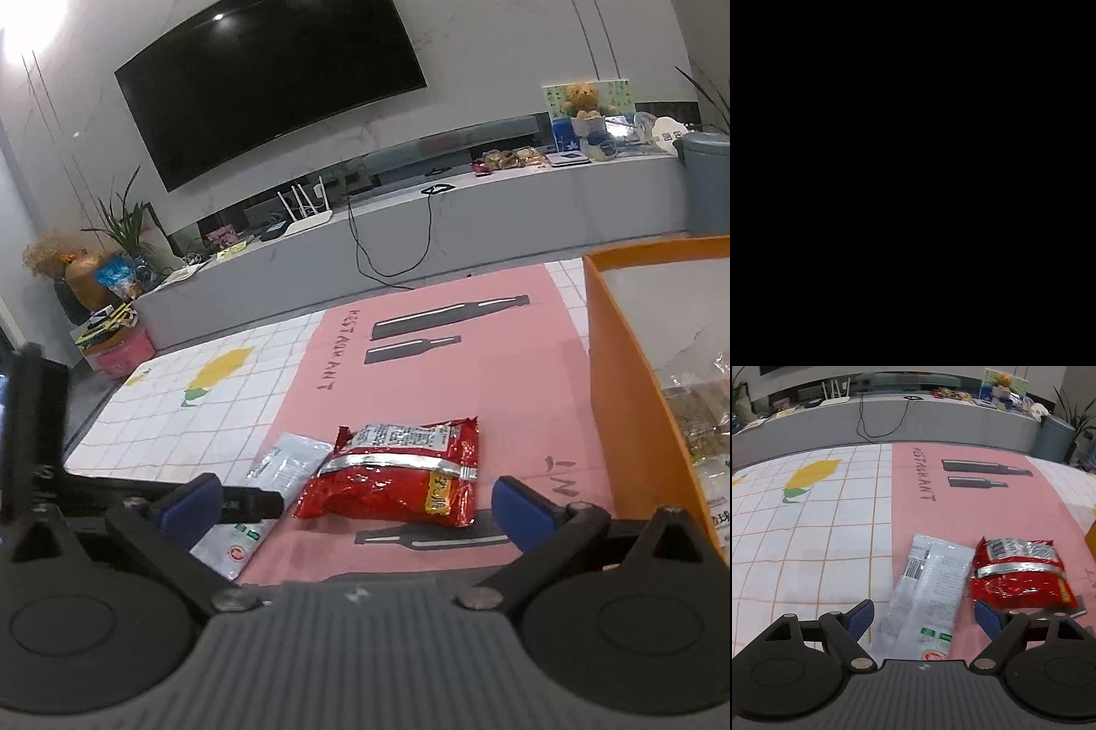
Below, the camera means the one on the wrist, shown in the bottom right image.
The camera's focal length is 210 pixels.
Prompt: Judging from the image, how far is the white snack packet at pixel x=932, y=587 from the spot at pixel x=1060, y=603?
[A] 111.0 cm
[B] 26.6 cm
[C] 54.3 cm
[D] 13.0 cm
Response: D

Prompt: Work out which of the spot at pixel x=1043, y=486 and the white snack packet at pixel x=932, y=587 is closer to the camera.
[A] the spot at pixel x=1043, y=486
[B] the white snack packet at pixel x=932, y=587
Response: B

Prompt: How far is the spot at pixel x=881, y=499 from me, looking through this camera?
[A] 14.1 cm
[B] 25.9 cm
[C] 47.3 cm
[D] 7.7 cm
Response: B

